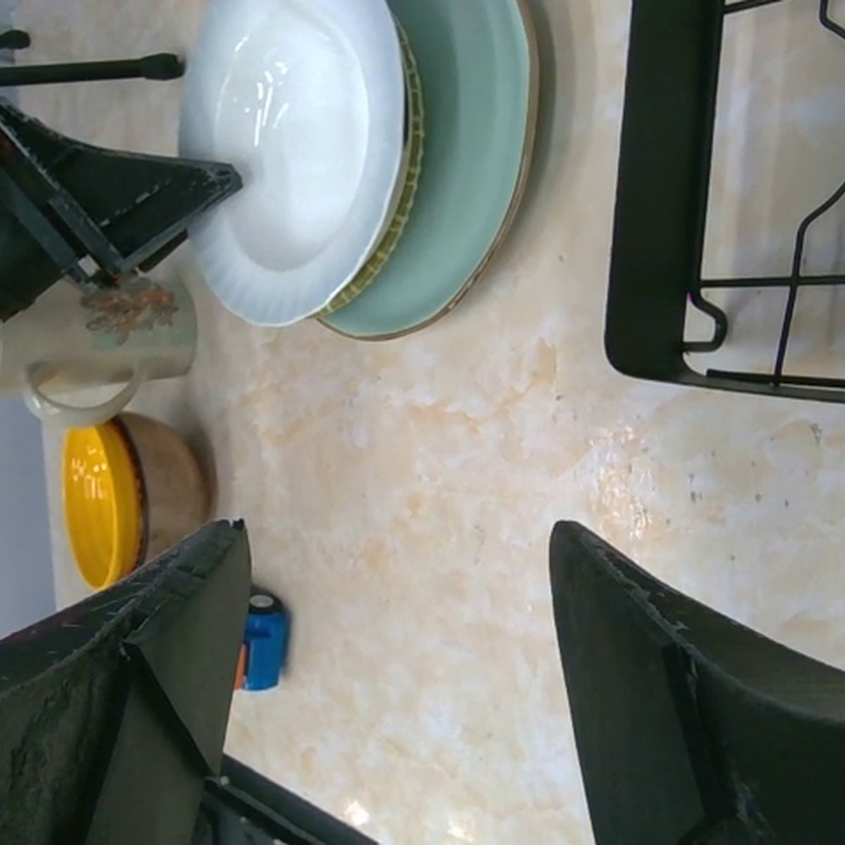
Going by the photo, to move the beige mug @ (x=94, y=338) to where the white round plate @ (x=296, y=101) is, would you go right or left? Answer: Right
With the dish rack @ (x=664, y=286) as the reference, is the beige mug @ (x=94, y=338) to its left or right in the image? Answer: Left
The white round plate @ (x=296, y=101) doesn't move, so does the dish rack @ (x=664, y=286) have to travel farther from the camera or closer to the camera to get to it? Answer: Farther
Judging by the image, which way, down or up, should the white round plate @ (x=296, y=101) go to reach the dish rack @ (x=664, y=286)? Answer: Down
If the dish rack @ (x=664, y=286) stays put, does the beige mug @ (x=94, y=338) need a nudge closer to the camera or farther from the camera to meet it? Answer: Closer
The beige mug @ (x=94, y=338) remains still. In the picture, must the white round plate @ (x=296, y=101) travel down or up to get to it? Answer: Down
